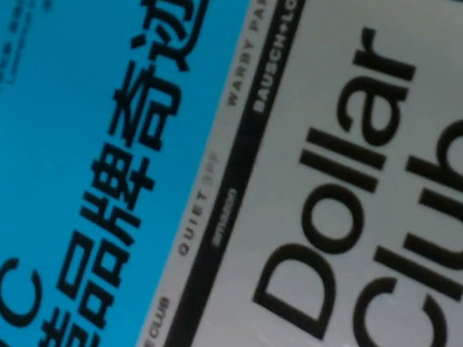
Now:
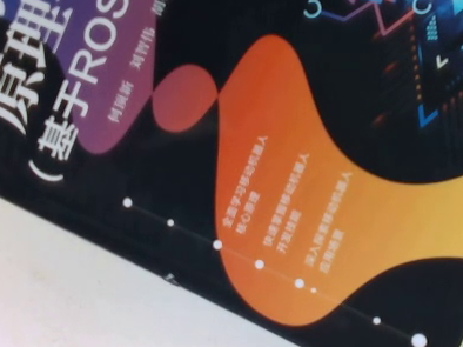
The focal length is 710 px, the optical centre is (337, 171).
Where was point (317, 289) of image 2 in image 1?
out of view
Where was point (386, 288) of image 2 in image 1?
out of view
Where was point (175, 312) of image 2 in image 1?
out of view
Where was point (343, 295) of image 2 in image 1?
out of view
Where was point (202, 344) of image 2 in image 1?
out of view
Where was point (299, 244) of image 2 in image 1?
out of view
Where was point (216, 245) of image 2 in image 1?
out of view
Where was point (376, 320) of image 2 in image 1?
out of view
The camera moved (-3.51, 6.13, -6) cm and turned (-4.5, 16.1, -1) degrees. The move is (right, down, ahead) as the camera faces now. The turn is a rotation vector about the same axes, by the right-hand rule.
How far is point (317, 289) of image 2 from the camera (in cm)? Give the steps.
Same point in image 1: out of view, so can't triangulate
Depth ≈ 23.7 cm
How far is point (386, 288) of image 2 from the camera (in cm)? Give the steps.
Same point in image 1: out of view, so can't triangulate
Depth ≈ 23.2 cm
